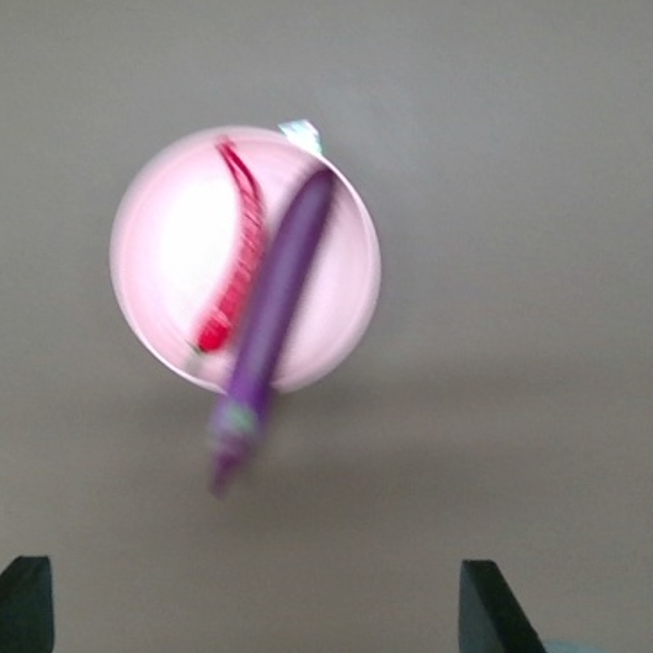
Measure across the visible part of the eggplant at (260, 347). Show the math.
True size ≈ 26.4 cm
Edges: (217, 493), (313, 171)
Size in pixels = √((313 - 217)² + (493 - 171)²) = 336 px
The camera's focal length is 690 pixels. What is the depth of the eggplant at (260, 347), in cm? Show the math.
Distance from the camera = focal length × true size / size in pixels = 690 × 26.4 / 336 = 54.2 cm
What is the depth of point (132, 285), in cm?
52.3
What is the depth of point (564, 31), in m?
0.516
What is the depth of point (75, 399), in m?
0.554
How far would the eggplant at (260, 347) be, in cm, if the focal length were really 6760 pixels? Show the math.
Distance from the camera = focal length × true size / size in pixels = 6760 × 26.4 / 336 = 531.1 cm
